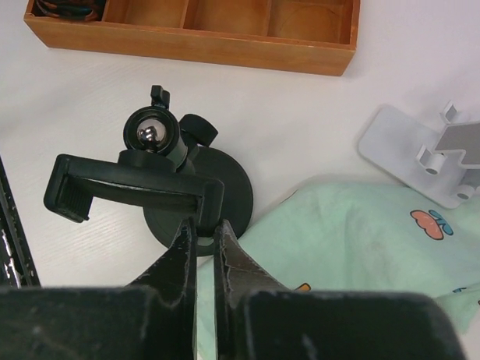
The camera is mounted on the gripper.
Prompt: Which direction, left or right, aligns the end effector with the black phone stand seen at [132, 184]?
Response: Going by the photo, left.

